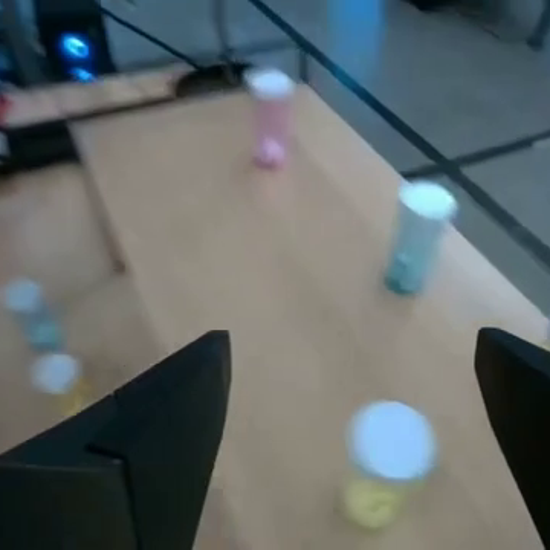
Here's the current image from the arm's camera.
If the cap at (54, 367) and the pink bottle at (271, 86) were swept rightward together in the camera's view, which of the pink bottle at (271, 86) or the cap at (54, 367) would be at the back, liable to be bumped from behind? the cap
If the image were flipped so that left becomes right, which side of the cap at (54, 367) would the yellowish bottle at (390, 430) be on, right or left? left
Would shifting the gripper slightly rightward, as seen by the camera, bring it nearer to the pink bottle at (271, 86)? no
Sorting the yellowish bottle at (390, 430) and the pink bottle at (271, 86) by pixel row counted from the top, largest first, which ends up first in the list: the yellowish bottle at (390, 430) or the pink bottle at (271, 86)? the yellowish bottle
If your eyes travel up the frame, which of the cap at (54, 367) or the pink bottle at (271, 86) is the final one they meet? the pink bottle
